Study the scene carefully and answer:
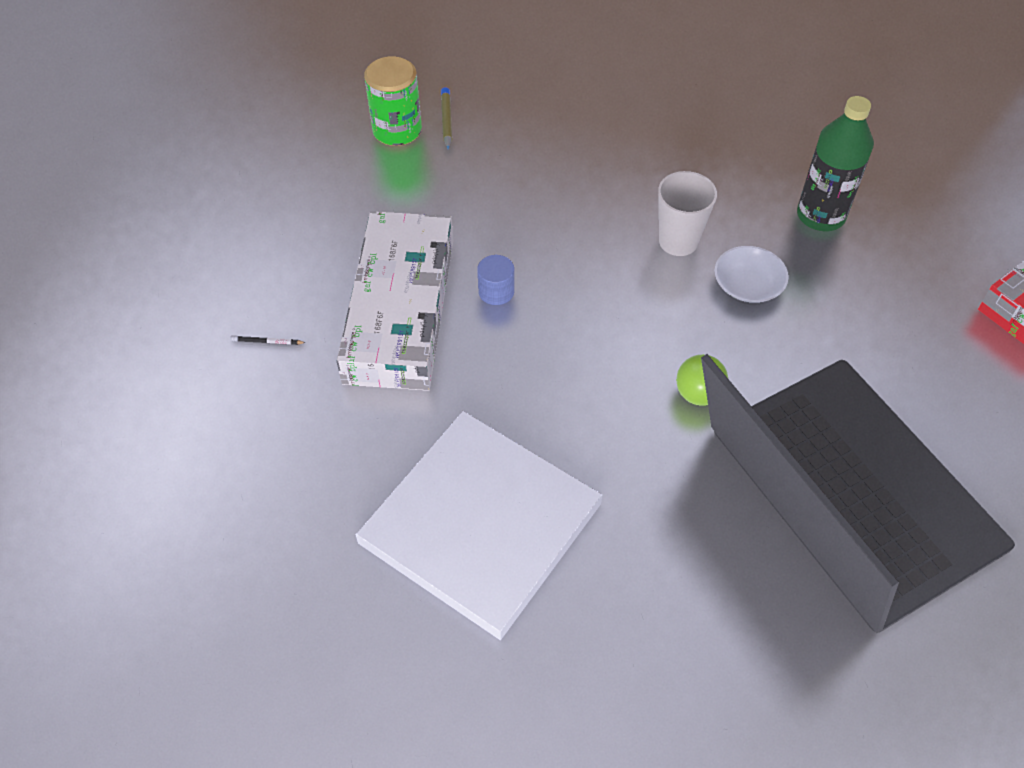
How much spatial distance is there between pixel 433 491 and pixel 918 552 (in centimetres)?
55.0

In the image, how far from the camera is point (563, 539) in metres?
1.175

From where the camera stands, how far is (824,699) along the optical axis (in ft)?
3.600

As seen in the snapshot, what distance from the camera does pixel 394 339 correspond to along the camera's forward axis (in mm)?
1300

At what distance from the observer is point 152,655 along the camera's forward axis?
112.8 cm

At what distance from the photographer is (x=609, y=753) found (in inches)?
42.03

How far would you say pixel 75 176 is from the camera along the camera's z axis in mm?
1534

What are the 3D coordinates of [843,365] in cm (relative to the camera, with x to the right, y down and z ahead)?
(41.7, -2.3, 132.2)

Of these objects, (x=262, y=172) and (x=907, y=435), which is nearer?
(x=907, y=435)

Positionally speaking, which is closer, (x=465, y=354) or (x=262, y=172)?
(x=465, y=354)

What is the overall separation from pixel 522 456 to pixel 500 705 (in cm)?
28.7

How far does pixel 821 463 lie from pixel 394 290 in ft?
1.860

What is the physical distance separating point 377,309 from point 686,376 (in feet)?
1.291

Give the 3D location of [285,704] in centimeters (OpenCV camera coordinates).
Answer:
(-23.6, 33.4, 109.8)

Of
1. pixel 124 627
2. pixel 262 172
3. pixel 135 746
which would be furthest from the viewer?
pixel 262 172

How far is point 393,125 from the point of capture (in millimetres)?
1528

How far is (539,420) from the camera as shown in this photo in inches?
50.90
